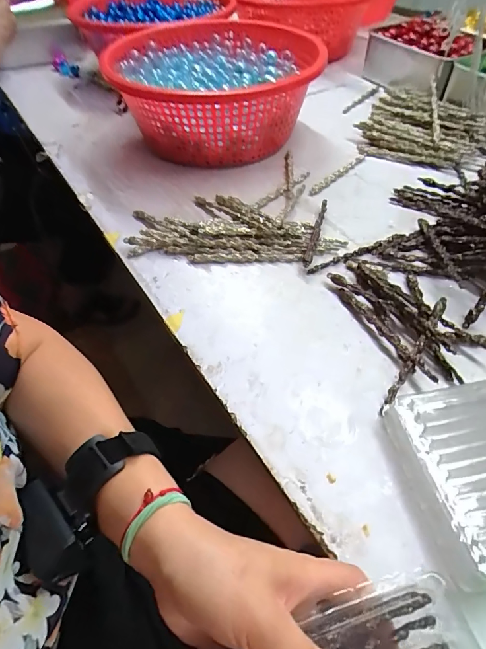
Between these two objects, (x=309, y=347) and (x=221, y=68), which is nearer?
(x=309, y=347)

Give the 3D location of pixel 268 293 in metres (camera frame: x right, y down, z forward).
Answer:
(0.031, -0.039, 0.469)

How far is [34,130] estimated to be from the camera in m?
0.73

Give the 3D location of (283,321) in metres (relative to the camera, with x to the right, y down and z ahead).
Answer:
(0.047, -0.003, 0.439)

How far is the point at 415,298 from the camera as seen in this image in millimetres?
442

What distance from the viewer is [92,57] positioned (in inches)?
37.73

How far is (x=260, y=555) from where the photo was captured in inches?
9.17

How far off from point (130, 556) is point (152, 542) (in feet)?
0.11

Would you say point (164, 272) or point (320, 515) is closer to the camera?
point (320, 515)

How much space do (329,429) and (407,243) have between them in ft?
0.96

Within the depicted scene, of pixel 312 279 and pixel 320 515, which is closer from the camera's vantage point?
pixel 320 515

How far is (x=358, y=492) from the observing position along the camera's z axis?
318 mm

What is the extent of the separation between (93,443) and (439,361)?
0.34 meters

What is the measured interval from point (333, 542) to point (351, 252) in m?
0.34

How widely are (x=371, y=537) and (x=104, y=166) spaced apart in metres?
0.66

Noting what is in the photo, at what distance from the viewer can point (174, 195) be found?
606mm

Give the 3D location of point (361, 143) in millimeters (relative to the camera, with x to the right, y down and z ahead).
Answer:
(213, -324, 684)

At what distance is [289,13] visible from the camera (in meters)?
0.90

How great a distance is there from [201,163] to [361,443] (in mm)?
506

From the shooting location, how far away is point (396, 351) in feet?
1.33

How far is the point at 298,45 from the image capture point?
65.0 cm

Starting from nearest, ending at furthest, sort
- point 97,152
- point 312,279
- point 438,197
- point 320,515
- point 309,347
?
point 320,515 → point 309,347 → point 312,279 → point 438,197 → point 97,152

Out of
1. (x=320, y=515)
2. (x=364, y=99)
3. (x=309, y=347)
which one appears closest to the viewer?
(x=320, y=515)
